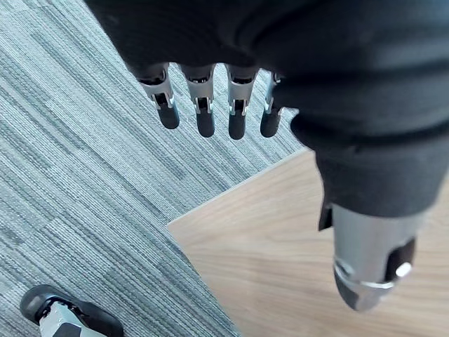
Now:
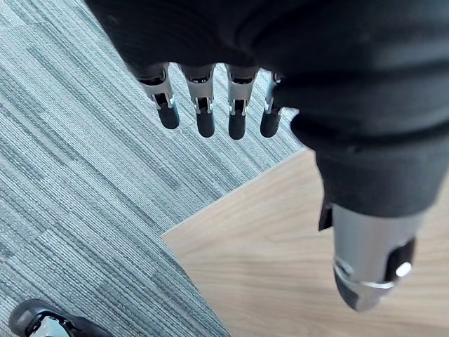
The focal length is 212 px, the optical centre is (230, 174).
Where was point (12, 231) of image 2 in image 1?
[21, 219]
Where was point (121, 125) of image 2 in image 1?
[126, 113]
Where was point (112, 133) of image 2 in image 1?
[117, 121]
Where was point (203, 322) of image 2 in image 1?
[207, 309]
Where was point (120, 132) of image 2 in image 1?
[125, 120]
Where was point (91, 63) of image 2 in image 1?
[95, 48]
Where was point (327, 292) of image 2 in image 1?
[328, 295]
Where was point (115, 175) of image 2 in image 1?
[121, 164]
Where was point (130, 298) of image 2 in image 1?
[136, 285]
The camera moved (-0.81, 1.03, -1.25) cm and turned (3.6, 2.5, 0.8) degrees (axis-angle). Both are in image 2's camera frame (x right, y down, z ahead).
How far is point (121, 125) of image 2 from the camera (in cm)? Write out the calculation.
Same point in image 1: (126, 113)
Lens distortion: small
Without the rotation = (126, 113) rotated by (-3.6, -2.5, -0.8) degrees = (115, 128)
Parallax in x = 115 - 121 = -6 px, too small to triangulate
Depth ≈ 59.1 cm
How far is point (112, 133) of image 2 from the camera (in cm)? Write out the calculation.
Same point in image 1: (117, 121)
Lens distortion: small
Without the rotation = (117, 121) rotated by (-3.6, -2.5, -0.8) degrees = (106, 135)
Parallax in x = 106 - 112 = -6 px, too small to triangulate
Depth ≈ 56.8 cm
